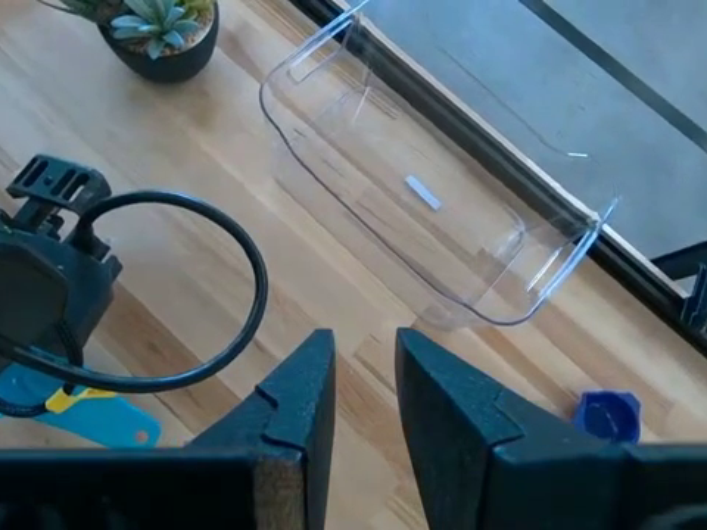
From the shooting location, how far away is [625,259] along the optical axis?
1.576 ft

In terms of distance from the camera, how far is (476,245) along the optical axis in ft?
1.510

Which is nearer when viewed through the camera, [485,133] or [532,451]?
[532,451]

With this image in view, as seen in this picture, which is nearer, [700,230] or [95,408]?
[95,408]

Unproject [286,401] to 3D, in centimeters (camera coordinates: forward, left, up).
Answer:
(6.9, 1.0, -2.0)

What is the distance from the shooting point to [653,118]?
5.744 ft

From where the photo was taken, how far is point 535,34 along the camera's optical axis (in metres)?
1.748

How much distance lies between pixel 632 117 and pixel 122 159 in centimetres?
182.2

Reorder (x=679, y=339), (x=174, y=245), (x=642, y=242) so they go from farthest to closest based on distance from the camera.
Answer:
1. (x=642, y=242)
2. (x=679, y=339)
3. (x=174, y=245)

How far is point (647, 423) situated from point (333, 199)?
351 mm

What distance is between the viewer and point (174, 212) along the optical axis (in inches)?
16.13

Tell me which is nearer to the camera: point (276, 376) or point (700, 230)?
point (276, 376)

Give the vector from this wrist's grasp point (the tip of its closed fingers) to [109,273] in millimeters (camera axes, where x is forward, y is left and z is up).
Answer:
(133, 132, 15)

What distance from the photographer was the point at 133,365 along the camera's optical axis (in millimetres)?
369

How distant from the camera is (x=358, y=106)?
477 millimetres

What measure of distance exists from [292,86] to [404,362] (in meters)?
0.428

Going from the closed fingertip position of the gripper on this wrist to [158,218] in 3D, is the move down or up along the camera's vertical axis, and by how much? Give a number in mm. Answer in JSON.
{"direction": "up", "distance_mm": 59}

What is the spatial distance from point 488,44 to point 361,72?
140.8 centimetres

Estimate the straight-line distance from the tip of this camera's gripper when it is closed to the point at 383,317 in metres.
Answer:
0.316

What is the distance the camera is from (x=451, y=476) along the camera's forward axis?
0.073 meters

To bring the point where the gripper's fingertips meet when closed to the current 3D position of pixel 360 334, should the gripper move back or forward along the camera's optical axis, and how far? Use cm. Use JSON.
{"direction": "forward", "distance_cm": 30.5}

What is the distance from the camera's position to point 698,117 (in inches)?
70.76

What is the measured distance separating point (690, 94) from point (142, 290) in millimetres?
2110

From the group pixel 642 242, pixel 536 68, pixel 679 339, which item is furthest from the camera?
pixel 536 68

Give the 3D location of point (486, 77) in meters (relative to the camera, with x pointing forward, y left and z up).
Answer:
(1.648, -0.449, 0.638)

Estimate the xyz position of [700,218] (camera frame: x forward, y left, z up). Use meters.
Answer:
(1.668, -1.163, 0.156)

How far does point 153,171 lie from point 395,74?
0.840ft
